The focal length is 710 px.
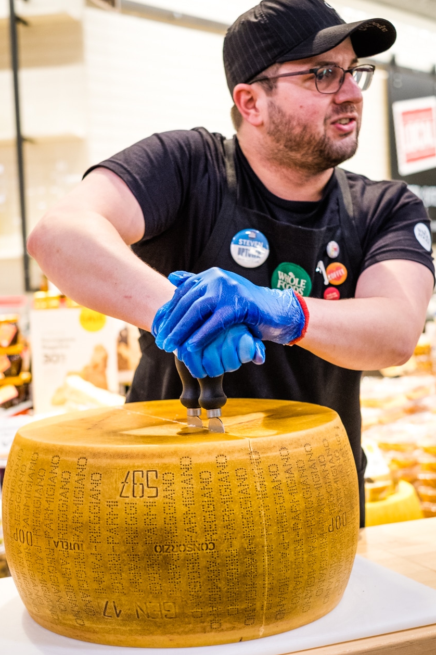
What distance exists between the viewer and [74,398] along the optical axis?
7.80 ft

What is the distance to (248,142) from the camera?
1541mm

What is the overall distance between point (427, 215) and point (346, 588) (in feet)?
3.05

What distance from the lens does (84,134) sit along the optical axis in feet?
12.0

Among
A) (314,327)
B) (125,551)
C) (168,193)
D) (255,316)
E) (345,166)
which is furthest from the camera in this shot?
(345,166)

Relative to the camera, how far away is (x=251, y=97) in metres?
1.52

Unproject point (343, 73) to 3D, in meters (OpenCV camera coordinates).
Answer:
(0.26, -0.52, 1.45)

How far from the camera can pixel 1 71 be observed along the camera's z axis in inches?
147

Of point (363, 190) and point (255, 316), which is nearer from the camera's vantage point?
point (255, 316)

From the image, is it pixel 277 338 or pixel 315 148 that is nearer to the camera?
pixel 277 338

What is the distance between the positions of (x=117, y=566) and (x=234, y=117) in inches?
44.1

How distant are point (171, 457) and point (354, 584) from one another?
36 centimetres

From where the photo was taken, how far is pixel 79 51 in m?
3.71

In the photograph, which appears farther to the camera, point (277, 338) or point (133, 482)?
point (277, 338)

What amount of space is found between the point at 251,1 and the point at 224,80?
0.57 m

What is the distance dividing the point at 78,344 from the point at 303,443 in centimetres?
176

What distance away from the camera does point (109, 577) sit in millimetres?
781

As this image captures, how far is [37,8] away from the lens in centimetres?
359

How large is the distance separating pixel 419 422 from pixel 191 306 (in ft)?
7.96

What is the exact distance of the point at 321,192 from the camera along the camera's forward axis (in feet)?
5.14

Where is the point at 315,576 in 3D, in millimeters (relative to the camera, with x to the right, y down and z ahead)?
(117, 297, 837)

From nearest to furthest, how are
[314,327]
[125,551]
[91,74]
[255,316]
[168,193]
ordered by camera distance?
1. [125,551]
2. [255,316]
3. [314,327]
4. [168,193]
5. [91,74]

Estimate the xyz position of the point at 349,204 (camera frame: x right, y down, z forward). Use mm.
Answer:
(288, -269, 1553)
